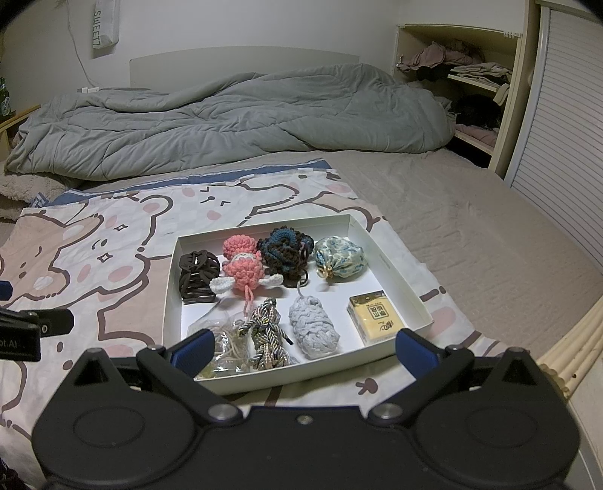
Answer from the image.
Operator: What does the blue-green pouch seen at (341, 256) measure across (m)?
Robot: 0.08m
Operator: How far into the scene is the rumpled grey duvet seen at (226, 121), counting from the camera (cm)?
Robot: 86cm
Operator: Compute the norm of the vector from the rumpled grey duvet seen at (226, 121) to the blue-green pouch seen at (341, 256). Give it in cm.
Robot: 73cm
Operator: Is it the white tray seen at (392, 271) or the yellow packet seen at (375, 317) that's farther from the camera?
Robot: the white tray
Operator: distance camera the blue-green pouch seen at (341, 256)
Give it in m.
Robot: 0.43m
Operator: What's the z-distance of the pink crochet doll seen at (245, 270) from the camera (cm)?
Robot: 38cm
